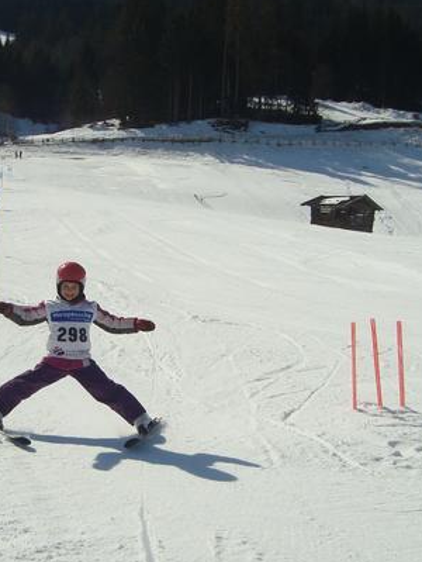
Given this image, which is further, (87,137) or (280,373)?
(87,137)

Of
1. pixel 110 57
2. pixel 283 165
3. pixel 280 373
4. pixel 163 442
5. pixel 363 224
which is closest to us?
pixel 163 442

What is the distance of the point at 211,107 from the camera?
72.4 metres

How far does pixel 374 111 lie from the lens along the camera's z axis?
3124 inches

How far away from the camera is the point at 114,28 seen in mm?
77364

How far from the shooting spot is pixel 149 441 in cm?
659

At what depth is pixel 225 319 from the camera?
40.8 ft

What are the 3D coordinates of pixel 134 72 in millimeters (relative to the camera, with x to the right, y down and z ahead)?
(-7269, -19331, 69850)

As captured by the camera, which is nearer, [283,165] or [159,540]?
[159,540]

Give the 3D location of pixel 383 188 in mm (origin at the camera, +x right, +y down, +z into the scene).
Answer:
(10568, -5652, 47027)

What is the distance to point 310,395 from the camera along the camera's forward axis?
825cm

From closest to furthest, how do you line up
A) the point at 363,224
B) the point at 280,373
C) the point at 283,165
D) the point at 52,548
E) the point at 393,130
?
the point at 52,548 < the point at 280,373 < the point at 363,224 < the point at 283,165 < the point at 393,130

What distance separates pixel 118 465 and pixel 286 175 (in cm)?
4440

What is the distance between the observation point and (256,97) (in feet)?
252

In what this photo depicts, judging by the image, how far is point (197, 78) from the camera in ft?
231

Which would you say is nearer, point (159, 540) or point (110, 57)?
point (159, 540)

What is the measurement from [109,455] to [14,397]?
1.09 metres

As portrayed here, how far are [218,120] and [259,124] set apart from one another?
4327 millimetres

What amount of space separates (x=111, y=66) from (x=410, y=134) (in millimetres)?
29541

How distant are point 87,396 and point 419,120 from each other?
71.1m

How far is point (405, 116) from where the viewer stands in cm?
7617

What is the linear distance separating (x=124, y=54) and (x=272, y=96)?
644 inches

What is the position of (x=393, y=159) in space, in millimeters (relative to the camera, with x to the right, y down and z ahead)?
(13166, -8705, 55674)
